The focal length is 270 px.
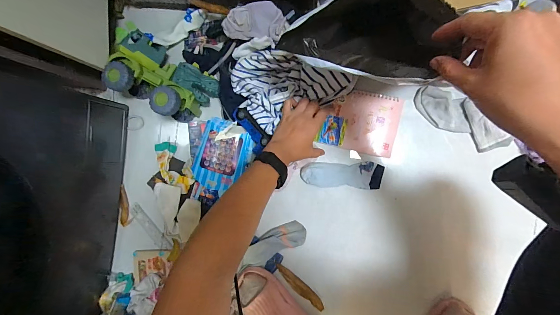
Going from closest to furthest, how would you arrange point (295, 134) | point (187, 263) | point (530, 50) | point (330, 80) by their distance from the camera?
point (530, 50) < point (187, 263) < point (295, 134) < point (330, 80)

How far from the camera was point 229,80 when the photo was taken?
0.60m

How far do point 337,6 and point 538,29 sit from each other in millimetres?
272

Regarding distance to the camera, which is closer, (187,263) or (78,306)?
(187,263)

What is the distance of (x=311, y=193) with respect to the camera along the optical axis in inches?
23.60

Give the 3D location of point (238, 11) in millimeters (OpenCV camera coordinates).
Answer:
(-82, -291, 535)

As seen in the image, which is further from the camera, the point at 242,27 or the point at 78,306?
the point at 78,306

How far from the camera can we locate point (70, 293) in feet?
2.00

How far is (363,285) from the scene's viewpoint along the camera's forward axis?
61.2 centimetres

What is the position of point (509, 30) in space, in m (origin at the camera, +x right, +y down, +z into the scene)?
(0.167, -0.092, 0.195)

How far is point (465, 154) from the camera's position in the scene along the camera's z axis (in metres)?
0.56

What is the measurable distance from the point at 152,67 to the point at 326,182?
1.492 ft

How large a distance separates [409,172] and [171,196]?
0.53 meters

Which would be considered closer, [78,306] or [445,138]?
[445,138]

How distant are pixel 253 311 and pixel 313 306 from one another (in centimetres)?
13.9

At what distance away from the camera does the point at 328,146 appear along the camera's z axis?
0.58m

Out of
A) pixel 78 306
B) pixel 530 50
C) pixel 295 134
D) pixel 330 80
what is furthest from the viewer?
pixel 78 306

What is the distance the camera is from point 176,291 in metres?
0.26

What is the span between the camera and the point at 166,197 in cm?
60.8

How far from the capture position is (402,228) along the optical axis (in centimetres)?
58.4

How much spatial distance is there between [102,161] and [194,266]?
448 mm

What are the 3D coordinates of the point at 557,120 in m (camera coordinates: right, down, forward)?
(0.190, -0.025, 0.184)

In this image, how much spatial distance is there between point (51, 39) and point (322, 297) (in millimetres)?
737
